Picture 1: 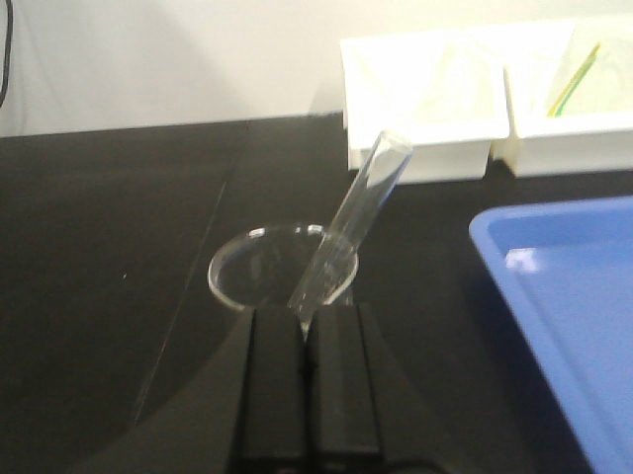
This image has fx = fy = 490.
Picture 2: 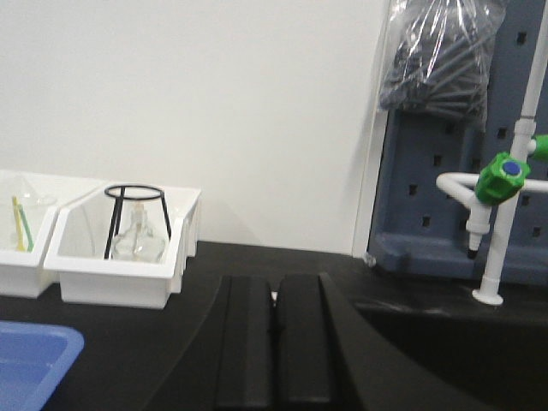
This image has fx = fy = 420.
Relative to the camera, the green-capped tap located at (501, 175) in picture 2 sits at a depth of 434 mm.
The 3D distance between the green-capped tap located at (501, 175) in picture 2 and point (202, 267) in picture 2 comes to 449 mm.
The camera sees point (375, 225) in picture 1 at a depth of 455 mm.
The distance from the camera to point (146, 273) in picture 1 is 426 mm.
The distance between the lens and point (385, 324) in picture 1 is 342 mm.
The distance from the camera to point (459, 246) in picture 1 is 412 mm.
